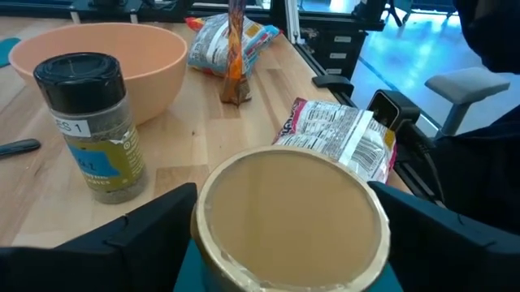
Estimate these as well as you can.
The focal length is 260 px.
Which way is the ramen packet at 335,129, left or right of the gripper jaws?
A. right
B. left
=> A
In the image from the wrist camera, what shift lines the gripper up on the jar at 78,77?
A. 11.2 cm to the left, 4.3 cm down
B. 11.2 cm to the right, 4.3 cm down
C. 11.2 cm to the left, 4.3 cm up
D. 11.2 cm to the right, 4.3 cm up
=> C
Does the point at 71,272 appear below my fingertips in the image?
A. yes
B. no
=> A
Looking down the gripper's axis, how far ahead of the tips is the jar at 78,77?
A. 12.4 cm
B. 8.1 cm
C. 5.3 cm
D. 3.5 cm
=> C
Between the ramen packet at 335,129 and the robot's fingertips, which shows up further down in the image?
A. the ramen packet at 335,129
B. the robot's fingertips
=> B
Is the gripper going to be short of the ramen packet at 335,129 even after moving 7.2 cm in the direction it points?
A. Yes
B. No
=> A
